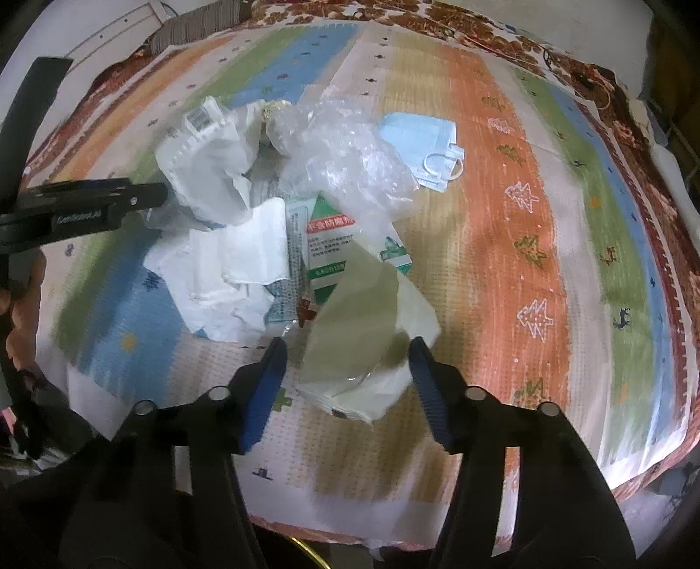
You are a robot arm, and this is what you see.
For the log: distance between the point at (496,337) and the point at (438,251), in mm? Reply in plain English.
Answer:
roughly 82 mm
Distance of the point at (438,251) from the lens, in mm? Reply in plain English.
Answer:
It's 205 mm away.
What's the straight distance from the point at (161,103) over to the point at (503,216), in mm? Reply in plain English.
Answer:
About 560 mm.
